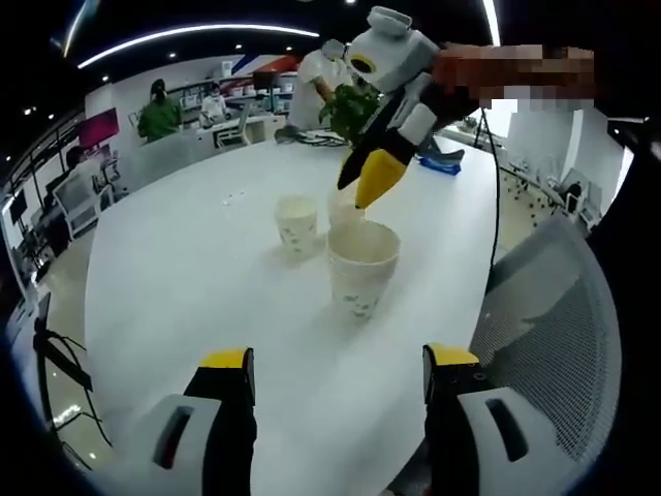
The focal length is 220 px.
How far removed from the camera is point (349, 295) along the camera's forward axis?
0.232 meters

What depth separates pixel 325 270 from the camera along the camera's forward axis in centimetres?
33.1

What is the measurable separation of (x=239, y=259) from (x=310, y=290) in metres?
0.140

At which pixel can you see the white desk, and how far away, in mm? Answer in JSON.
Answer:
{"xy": [186, 280], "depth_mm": 299}

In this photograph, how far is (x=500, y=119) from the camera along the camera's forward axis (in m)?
2.615

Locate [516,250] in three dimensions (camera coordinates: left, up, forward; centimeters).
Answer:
(-35.5, -0.1, 32.5)

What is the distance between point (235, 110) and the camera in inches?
119.43

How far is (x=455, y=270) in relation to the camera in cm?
33.4

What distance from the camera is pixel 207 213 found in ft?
1.528

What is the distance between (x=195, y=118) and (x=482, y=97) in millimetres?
4214

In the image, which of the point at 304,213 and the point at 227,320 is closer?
the point at 227,320

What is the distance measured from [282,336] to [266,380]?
5.9 centimetres

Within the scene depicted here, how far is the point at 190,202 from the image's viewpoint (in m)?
0.521

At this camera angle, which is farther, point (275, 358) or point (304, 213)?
point (304, 213)

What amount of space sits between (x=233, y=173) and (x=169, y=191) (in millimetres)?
257

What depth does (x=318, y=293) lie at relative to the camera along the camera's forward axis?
29.5 cm

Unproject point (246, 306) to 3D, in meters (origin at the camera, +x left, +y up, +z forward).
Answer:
(0.123, -0.077, 0.273)

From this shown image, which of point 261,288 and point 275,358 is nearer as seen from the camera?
point 275,358
